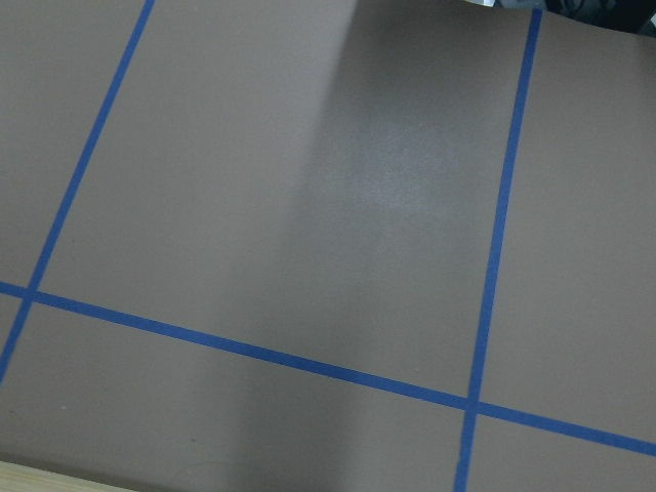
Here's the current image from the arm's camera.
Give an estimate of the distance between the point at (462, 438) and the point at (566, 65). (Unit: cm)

37.7 centimeters

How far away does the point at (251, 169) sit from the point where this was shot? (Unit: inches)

17.9 inches

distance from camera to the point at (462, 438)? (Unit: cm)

39.2 centimeters

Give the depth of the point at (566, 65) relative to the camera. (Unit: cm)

47.9 centimeters

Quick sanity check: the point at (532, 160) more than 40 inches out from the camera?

no

